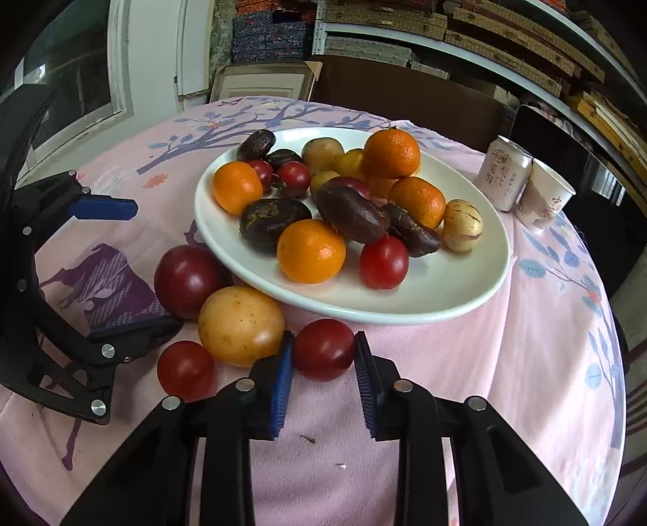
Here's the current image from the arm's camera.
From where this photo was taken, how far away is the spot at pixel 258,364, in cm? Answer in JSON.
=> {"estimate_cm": 9.3}
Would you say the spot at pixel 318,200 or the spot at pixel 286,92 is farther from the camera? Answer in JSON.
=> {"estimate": "spot at pixel 286,92"}
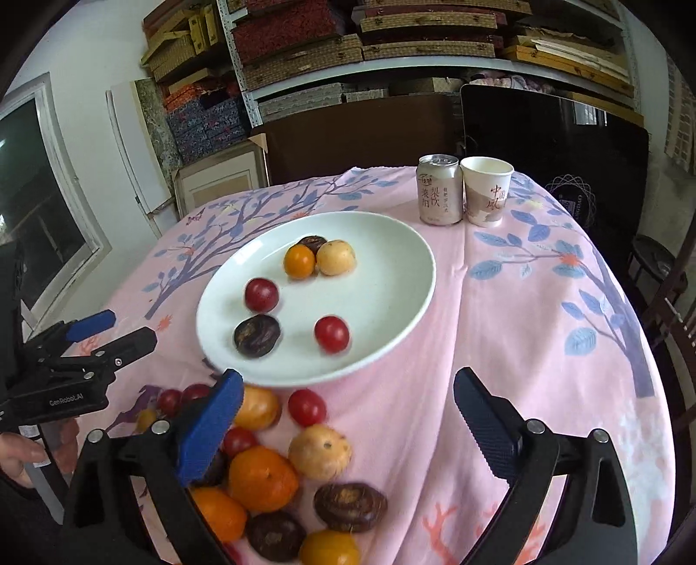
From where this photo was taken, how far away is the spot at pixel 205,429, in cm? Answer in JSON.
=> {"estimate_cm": 7.2}
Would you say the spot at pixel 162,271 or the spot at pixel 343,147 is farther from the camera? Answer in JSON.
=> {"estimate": "spot at pixel 343,147"}
